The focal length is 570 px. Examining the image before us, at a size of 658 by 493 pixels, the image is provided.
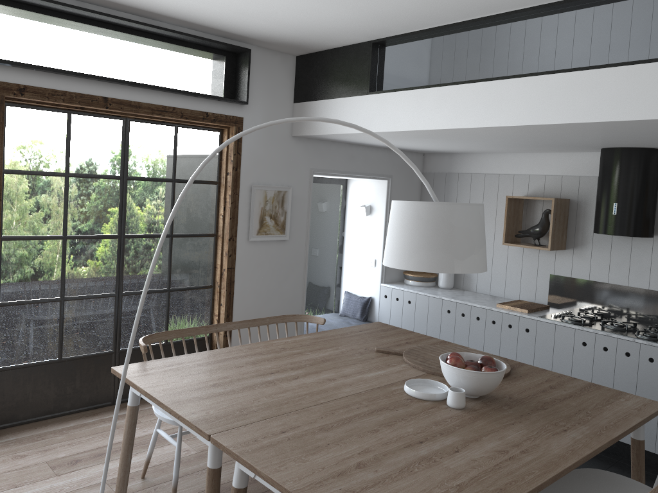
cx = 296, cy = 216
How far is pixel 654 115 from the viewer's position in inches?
112

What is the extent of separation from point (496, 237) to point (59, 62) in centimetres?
415

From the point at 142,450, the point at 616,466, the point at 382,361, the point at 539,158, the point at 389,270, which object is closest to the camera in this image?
the point at 382,361

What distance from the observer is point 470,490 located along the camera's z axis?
73.6 inches

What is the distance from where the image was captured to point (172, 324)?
453 centimetres

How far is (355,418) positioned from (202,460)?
4.95 ft

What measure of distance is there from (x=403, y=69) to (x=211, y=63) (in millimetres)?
1528

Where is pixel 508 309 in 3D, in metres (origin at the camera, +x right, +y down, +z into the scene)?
(1.84, 0.81, 4.92)

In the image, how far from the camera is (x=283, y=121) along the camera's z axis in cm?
248

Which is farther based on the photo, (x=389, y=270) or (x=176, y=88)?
(x=389, y=270)

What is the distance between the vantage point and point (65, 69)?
382 cm

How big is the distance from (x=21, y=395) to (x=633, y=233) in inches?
179

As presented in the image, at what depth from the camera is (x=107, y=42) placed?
3.99m

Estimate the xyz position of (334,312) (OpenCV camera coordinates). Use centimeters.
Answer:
(43, 108, 635)

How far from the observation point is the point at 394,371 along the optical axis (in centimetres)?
306

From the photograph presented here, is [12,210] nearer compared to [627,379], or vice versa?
[12,210]

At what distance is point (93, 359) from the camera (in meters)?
4.13

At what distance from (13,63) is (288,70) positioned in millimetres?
2225

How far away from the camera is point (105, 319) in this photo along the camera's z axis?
13.7 feet

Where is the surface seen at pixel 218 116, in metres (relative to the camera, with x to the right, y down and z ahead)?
(-0.62, -0.79, 4.48)

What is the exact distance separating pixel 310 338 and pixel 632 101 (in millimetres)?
2248

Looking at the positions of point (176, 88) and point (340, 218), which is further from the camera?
point (340, 218)

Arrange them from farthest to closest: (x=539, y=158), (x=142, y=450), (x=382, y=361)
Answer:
1. (x=539, y=158)
2. (x=142, y=450)
3. (x=382, y=361)
